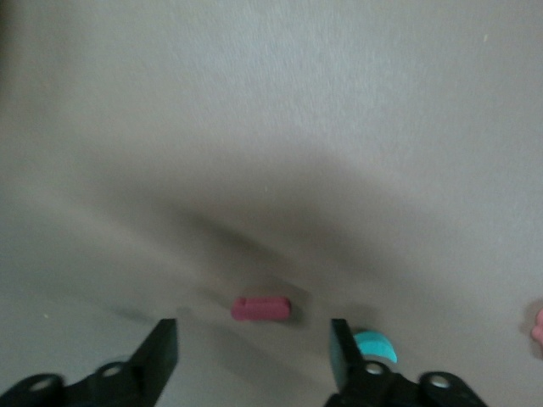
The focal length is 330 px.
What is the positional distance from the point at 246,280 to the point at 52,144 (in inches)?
4.38

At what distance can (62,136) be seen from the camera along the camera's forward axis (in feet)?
0.494

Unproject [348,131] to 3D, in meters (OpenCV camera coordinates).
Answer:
(0.033, -0.033, 0.145)

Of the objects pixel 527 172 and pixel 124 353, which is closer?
pixel 527 172

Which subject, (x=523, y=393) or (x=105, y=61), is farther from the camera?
(x=523, y=393)

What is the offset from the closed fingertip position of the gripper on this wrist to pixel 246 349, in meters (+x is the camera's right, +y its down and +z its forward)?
(-0.004, 0.012, 0.006)

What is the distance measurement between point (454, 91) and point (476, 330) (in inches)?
4.55

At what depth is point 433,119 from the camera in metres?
0.142

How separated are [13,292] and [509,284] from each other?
24.8 cm

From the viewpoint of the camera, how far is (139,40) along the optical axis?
14.0 cm

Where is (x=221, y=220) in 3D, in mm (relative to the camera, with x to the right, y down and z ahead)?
(-25, 7, 156)

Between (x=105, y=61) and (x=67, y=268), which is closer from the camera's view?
(x=105, y=61)

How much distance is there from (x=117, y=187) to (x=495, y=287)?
7.38 inches

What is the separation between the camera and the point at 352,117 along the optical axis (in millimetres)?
144

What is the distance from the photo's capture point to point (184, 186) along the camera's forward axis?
0.153m

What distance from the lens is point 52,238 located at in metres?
0.161

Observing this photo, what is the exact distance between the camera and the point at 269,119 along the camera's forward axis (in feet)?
0.477

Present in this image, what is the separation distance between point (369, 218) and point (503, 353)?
10.0cm

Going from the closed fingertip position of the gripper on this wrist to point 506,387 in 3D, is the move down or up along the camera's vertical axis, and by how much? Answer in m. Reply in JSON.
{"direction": "down", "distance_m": 0.031}

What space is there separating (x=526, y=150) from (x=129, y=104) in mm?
177

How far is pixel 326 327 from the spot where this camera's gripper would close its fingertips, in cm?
3.7

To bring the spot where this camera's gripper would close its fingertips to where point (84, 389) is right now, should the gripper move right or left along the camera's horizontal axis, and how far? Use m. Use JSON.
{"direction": "left", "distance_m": 0.052}

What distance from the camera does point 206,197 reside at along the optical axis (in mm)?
154

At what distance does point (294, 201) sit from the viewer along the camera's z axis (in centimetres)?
15.3

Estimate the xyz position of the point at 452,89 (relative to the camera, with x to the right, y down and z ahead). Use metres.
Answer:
(0.076, -0.050, 0.139)
